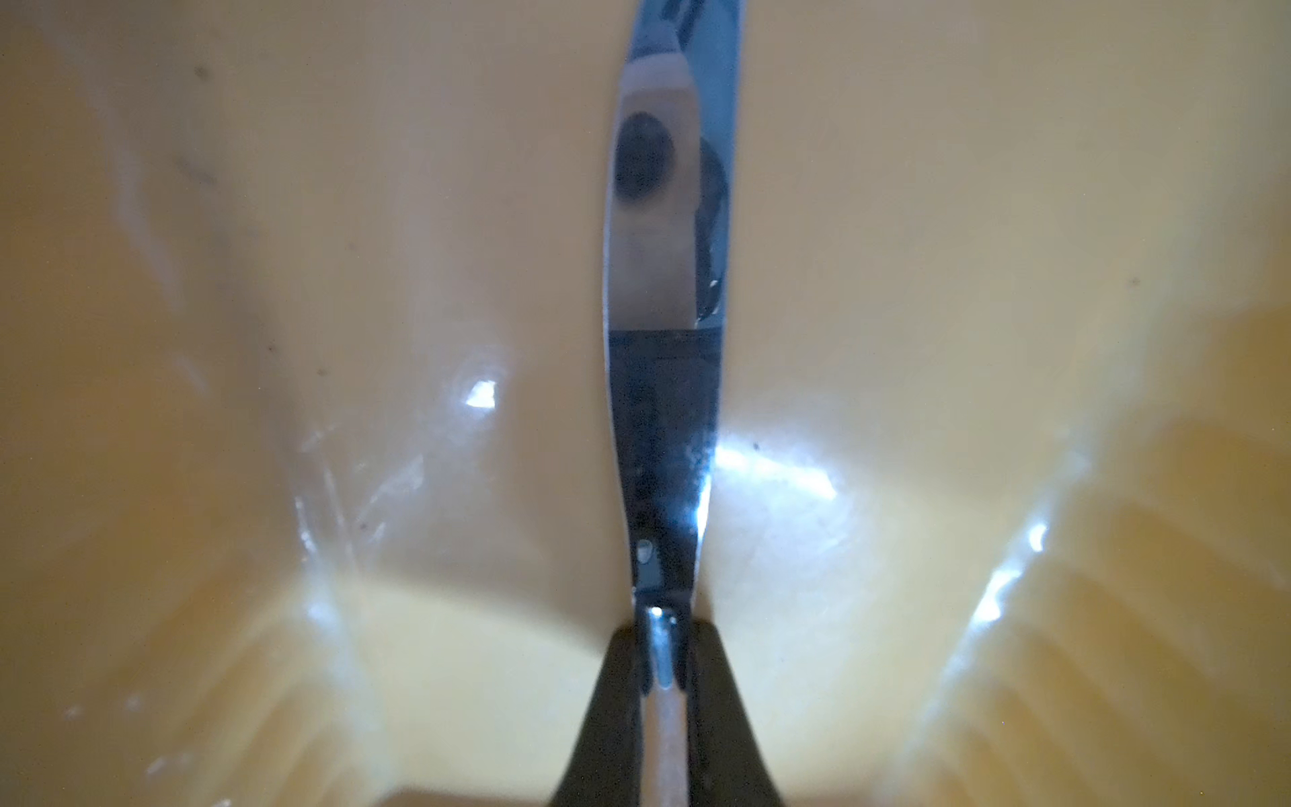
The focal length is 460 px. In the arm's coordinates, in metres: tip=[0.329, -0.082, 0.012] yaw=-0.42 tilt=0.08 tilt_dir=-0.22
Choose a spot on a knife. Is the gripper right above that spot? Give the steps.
Knife: pixel (666, 749)
Where the gripper would land: (650, 658)
Gap right in the image ≈ 0.004 m
Gap up in the image ≈ -0.027 m
Image right, in the arm's axes = (cos(yaw), sin(yaw)) = (cos(-0.42), sin(-0.42)) = (0.913, -0.408)
Image up, in the arm's axes = (-sin(yaw), cos(yaw)) = (0.408, 0.913)
Move = gap right · image right + gap up · image up = 0.004 · (0.913, -0.408) + (-0.027) · (0.408, 0.913) = (-0.007, -0.026) m
Goal = tip + move = (0.329, -0.082) + (-0.007, -0.026) = (0.322, -0.108) m
Length of the move = √((-0.007)² + (-0.026)²) = 0.027 m
Lined up (within 0.02 m)? 0.027 ≥ 0.02, so no
